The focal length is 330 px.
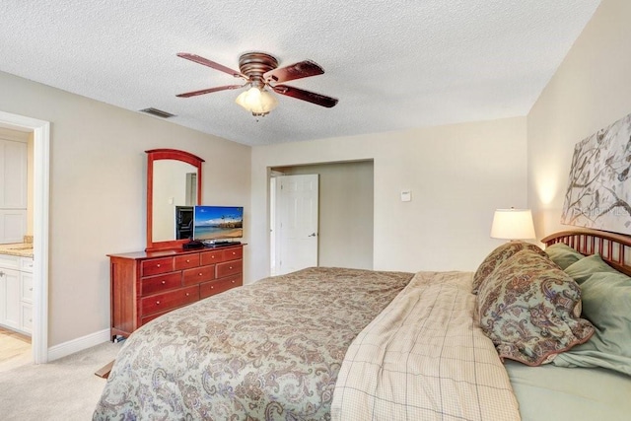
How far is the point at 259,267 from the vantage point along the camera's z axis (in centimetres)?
530

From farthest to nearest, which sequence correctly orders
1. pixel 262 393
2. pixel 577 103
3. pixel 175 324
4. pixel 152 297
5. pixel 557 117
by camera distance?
1. pixel 152 297
2. pixel 557 117
3. pixel 577 103
4. pixel 175 324
5. pixel 262 393

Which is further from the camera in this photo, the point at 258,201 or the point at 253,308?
the point at 258,201

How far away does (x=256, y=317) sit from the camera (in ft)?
5.16

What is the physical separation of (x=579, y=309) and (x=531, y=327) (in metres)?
0.17

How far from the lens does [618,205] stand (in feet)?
4.62

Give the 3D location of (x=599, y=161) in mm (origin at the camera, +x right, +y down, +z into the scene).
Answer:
(1385, -240, 1593)

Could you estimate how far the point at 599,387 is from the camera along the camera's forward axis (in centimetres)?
97

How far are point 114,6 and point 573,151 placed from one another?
110 inches

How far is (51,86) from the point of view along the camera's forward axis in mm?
2818

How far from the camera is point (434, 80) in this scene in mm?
2646

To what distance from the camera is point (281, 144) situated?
508 centimetres

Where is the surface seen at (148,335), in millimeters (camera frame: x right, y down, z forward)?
(-752, 563, 1472)

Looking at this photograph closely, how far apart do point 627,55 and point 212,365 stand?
2.15m

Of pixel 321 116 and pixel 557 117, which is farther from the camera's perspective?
pixel 321 116

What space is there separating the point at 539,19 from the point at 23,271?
4670 millimetres

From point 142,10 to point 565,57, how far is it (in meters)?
2.67

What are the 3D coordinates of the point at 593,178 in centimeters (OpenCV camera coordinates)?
(142, -16, 167)

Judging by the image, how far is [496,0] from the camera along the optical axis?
166cm

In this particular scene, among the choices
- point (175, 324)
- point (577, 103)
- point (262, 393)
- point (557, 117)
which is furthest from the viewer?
point (557, 117)

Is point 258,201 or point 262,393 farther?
point 258,201

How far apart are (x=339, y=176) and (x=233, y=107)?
2.66 m

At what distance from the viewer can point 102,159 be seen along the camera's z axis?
127 inches
